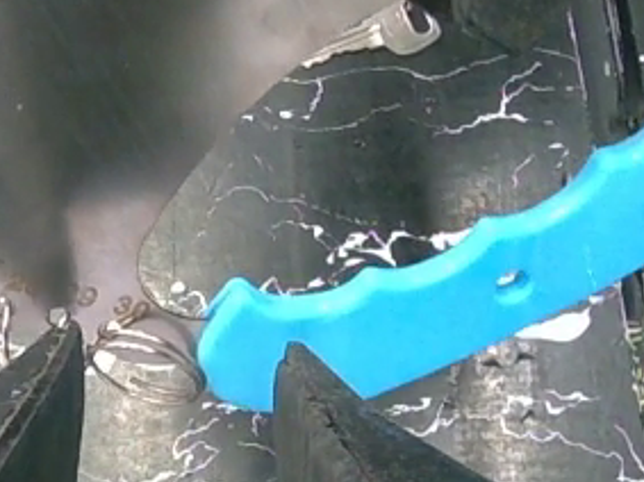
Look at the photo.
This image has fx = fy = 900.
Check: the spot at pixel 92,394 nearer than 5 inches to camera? no
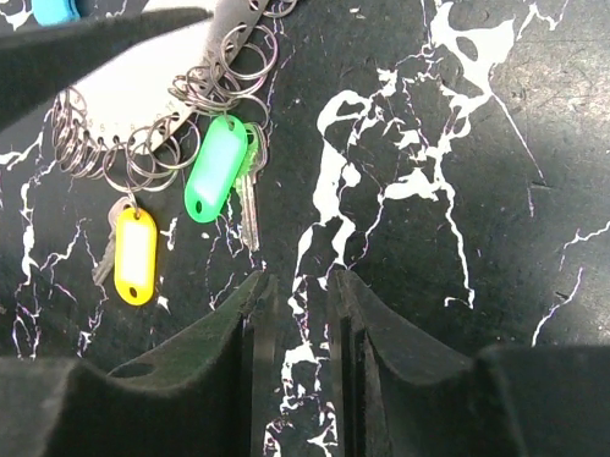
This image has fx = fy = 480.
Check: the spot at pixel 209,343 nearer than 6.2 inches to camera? yes
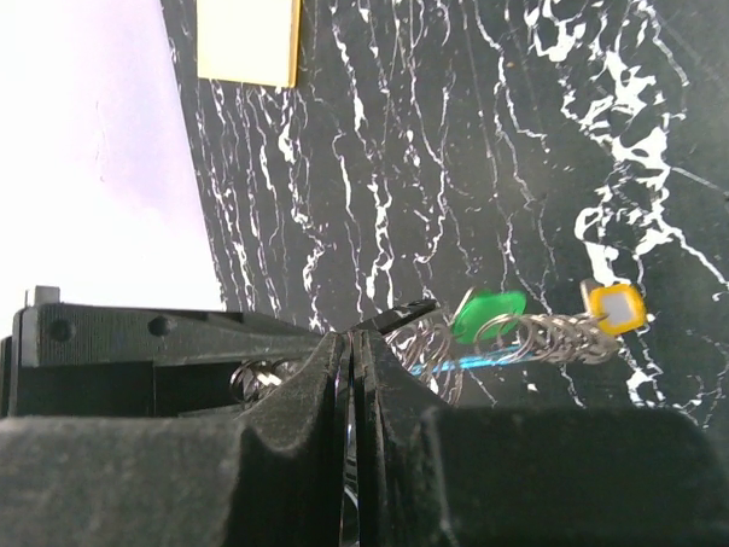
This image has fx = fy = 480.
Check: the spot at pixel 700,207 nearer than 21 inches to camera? yes
